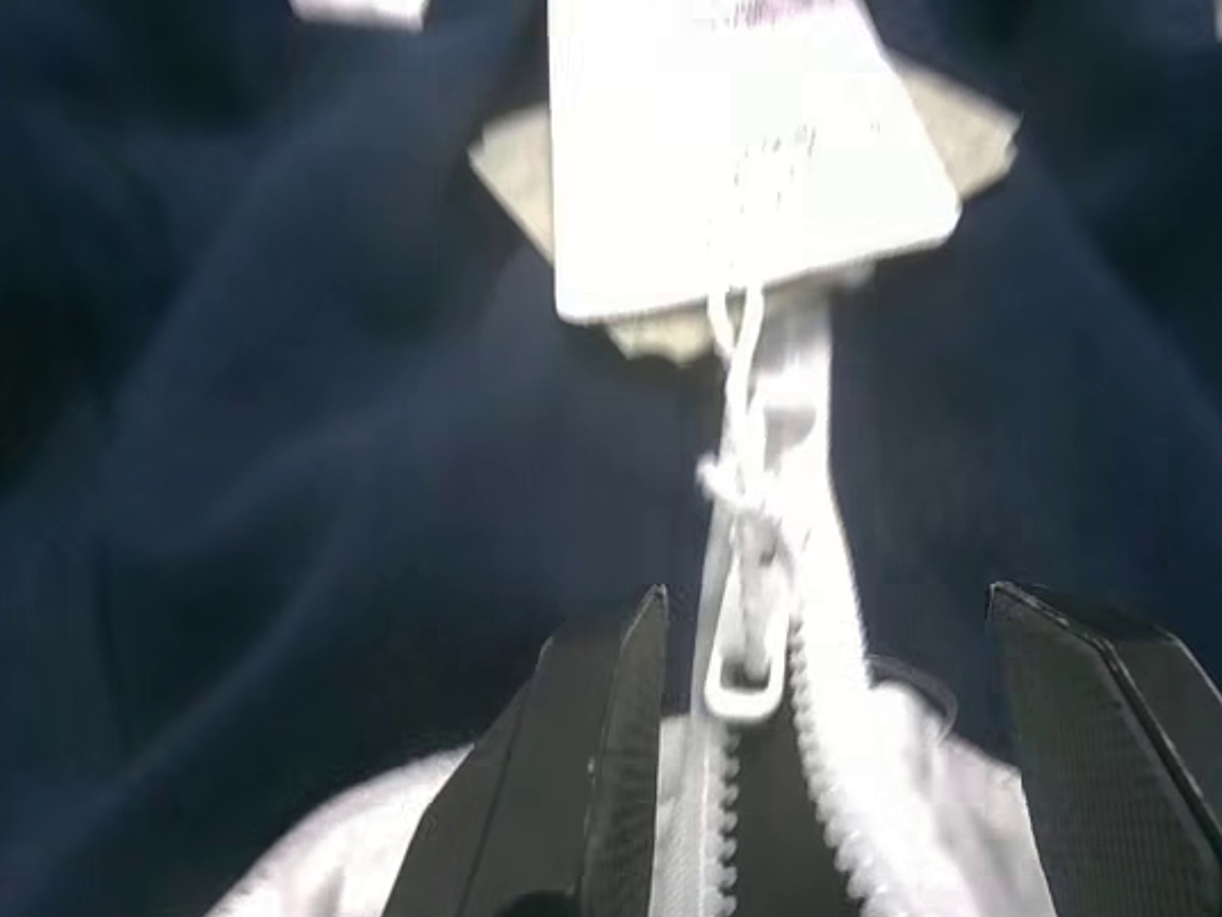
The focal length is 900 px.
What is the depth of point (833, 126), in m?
0.151
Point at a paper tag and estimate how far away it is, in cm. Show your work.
Pixel: (742, 142)
Endpoints: (552, 161), (931, 149)
Apparent span = sqrt((931 - 552)**2 + (161 - 149)**2) = 379 px
Actual span ~ 6.1 cm
Depth = focal length * actual span / apparent span = 900 * 6.1 / 379 = 14.5 cm
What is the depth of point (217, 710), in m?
0.100
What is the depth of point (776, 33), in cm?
15.4
